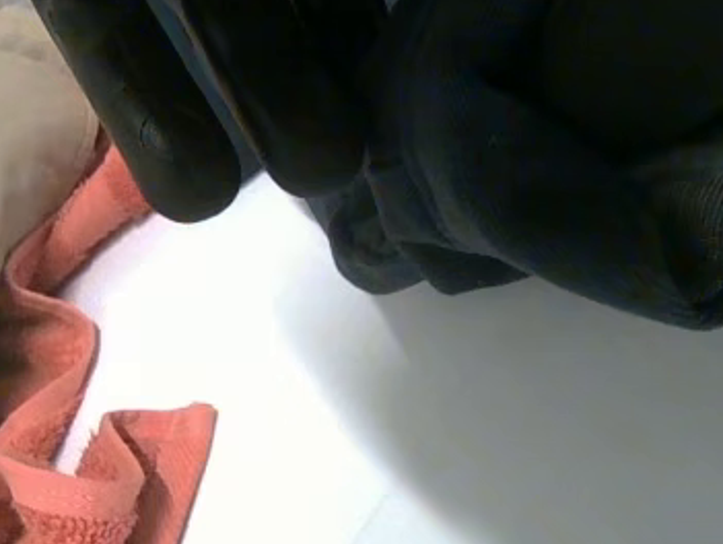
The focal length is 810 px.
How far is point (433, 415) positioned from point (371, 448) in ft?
0.059

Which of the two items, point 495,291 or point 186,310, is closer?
point 495,291

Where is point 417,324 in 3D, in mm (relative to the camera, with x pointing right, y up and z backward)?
(14, -13, -203)

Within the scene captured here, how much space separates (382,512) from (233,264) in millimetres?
124

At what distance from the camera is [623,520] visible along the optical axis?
14.2cm

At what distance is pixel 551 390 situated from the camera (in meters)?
0.166

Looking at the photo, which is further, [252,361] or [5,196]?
[5,196]

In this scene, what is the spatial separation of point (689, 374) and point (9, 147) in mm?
305

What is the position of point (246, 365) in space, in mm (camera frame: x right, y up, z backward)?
(-34, -27, -245)

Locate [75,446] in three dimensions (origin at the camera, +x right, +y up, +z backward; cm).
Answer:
(-9.8, -5.9, -28.7)

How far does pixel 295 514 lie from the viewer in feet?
0.649

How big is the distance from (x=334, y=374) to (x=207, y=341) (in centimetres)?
6.7

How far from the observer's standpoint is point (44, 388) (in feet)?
1.001

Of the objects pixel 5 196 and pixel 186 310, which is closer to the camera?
pixel 186 310

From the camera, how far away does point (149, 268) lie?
324 millimetres

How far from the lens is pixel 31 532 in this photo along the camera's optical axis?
8.47 inches

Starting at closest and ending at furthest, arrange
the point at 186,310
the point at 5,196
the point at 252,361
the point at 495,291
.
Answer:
the point at 495,291 → the point at 252,361 → the point at 186,310 → the point at 5,196

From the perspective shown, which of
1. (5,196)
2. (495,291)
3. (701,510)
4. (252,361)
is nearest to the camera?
(701,510)

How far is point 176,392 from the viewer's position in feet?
0.860

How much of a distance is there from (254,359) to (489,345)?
85mm

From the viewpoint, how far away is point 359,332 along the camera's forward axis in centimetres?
21.7

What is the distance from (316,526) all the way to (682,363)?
9.1cm

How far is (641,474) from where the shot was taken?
0.471 feet
